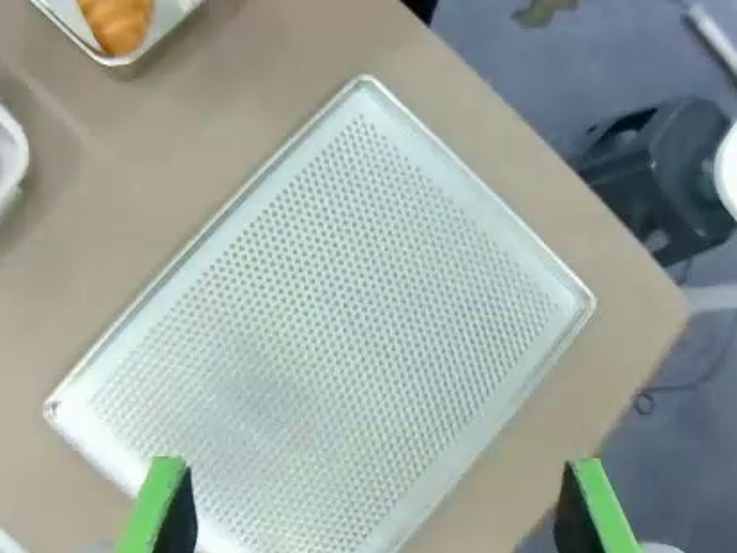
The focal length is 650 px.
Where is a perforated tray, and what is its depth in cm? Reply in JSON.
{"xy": [338, 367], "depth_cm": 54.7}
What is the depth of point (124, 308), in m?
0.516
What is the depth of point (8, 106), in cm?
50.2
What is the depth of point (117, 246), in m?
0.518
